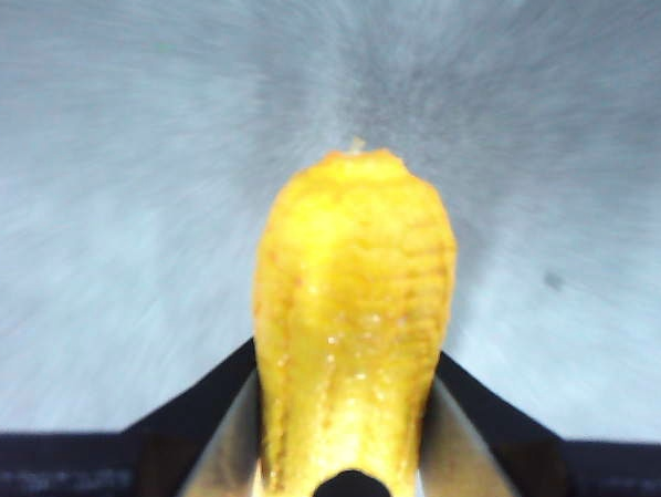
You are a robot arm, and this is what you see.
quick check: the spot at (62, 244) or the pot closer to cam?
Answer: not in the image
distance from the corn located at (354, 337) to the spot at (461, 272)?
Answer: about 4.1 inches
